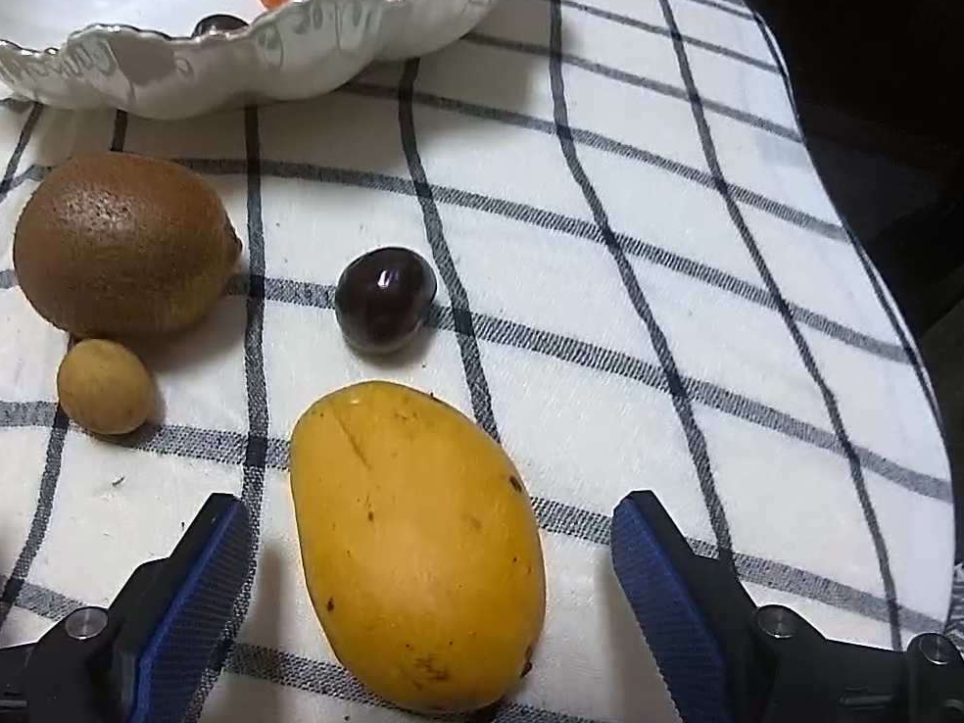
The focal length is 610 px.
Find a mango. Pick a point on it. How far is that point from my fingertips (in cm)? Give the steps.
Where the fingertips would meet: at (435, 506), depth ≈ 12.9 cm
Mango: at (418, 538), depth ≈ 10.6 cm
Ahead = object depth − fingertip depth = 10.6 − 12.9 = -2.3 cm
Right of the fingertips ≈ -0.3 cm
Down from the fingertips ≈ 0.0 cm
Straight-line distance = √(ahead² + right² + down²) = √((-2.3)² + (-0.3)² + 0.0²) = 2.3 cm
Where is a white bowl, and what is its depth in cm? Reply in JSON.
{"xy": [70, 16], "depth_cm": 23.8}
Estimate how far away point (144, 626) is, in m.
0.073
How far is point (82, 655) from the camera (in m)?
0.065
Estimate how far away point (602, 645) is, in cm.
12.7
